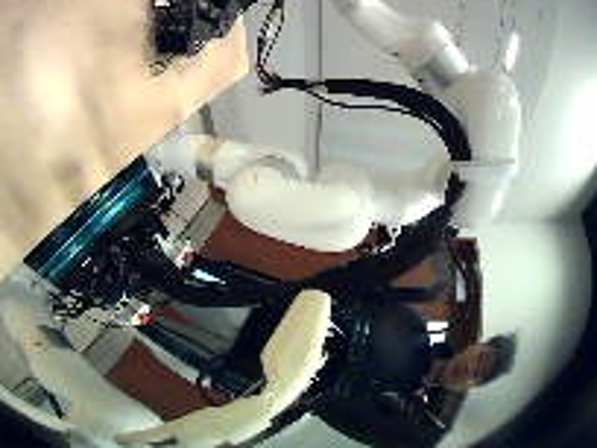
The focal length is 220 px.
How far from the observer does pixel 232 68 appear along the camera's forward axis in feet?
1.442

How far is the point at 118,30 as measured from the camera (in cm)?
17.0

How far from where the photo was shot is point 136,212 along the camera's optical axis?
435mm

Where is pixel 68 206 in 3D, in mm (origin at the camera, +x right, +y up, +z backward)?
(-340, -25, -251)

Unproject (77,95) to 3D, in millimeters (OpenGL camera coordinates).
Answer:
(-307, 132, -180)

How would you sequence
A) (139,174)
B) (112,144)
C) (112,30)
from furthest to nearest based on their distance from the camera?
(139,174) → (112,144) → (112,30)

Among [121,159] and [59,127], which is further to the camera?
[121,159]

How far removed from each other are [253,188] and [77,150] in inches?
10.66

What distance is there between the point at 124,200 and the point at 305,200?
0.374 meters

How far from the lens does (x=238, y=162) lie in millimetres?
352

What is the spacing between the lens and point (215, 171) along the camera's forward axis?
370 millimetres

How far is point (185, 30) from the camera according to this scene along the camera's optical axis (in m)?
0.192

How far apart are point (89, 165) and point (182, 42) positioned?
247 mm

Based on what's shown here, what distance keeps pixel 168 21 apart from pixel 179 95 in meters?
0.167

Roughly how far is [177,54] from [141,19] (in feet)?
0.337

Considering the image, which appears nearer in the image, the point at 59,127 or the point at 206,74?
the point at 59,127

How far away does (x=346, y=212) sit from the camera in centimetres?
27.2

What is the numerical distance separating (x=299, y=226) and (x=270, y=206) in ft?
0.143

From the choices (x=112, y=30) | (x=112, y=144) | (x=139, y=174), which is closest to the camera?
(x=112, y=30)

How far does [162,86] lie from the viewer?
0.971 feet

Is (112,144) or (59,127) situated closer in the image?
(59,127)

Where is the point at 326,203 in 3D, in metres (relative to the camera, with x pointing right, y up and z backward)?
(0.032, 0.023, -0.273)

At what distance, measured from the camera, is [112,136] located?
0.881 feet
